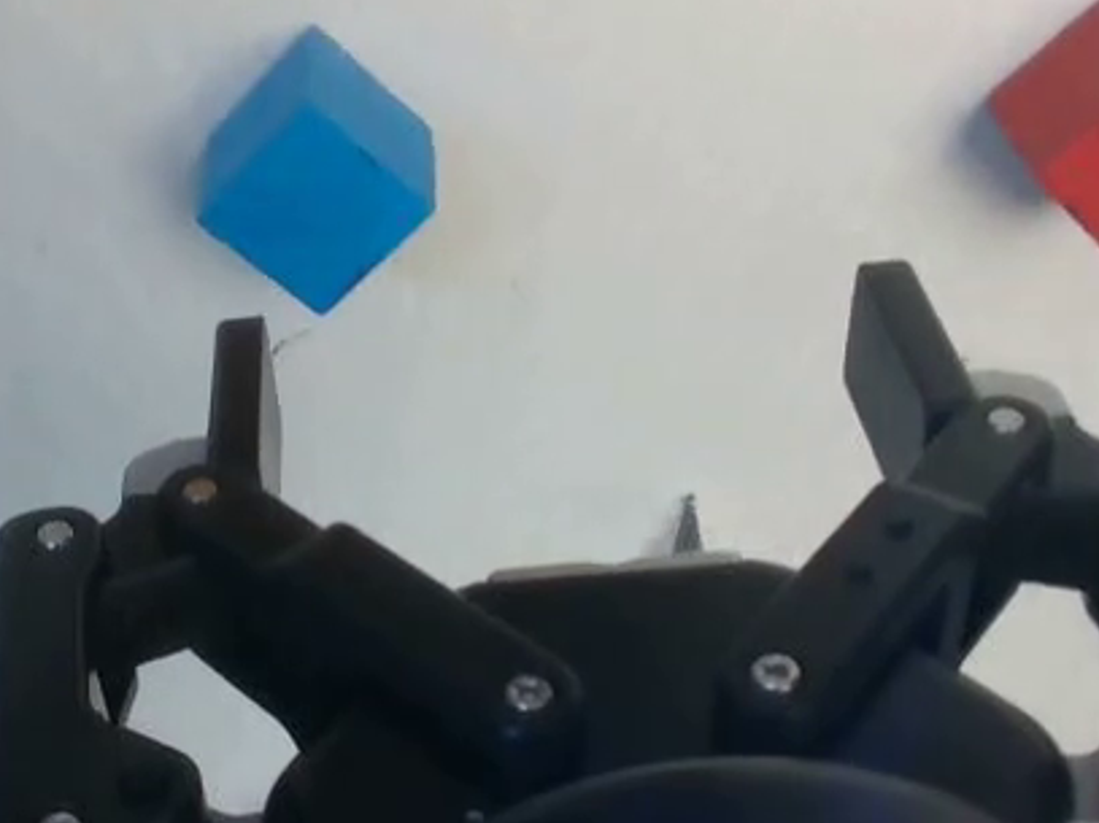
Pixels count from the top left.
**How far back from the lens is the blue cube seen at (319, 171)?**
Approximately 44.9 centimetres.

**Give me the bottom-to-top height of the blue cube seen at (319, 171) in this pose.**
Its top is 5.2 centimetres up.

